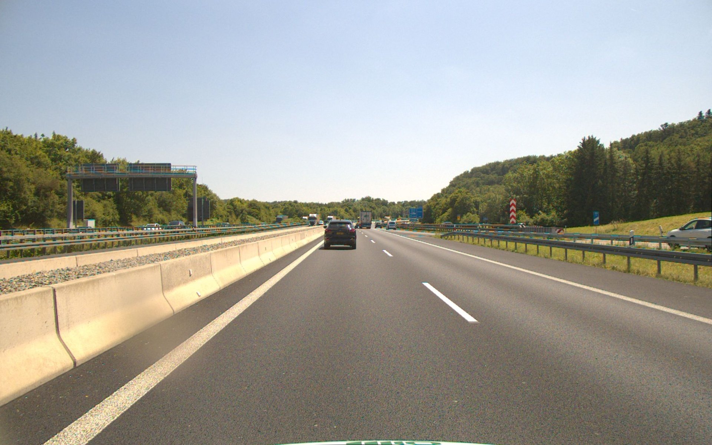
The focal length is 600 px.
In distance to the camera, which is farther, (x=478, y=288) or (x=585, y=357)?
(x=478, y=288)

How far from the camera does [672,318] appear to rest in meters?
9.76

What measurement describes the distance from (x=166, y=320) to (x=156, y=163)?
7455 centimetres

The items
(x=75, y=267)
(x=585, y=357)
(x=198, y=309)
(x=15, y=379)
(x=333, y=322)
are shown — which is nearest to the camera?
(x=15, y=379)

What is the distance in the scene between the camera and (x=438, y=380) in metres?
5.71

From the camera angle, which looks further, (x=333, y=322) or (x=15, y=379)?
(x=333, y=322)

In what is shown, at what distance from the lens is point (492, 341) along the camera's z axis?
25.3 ft

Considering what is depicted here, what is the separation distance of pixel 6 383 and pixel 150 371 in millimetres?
1373

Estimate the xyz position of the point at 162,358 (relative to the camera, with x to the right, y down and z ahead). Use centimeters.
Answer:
(-224, 149, 673)

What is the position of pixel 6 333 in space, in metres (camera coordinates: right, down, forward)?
(-3.10, 0.96, 5.22)

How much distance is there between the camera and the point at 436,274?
17381 mm

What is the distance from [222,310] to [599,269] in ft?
47.2

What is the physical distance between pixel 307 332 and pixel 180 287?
3459 millimetres

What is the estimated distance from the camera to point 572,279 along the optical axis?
1628 cm

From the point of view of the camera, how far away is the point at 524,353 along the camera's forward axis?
6990 millimetres

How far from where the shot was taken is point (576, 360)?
6.77 meters

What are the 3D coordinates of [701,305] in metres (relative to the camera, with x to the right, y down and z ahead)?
(6.43, 1.56, 11.35)

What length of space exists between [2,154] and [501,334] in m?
75.0

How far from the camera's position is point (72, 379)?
580 cm

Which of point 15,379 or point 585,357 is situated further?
point 585,357

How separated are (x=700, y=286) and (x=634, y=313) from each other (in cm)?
615

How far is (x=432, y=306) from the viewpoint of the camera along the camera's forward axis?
10.8m

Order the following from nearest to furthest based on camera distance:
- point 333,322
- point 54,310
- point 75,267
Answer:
point 54,310, point 333,322, point 75,267
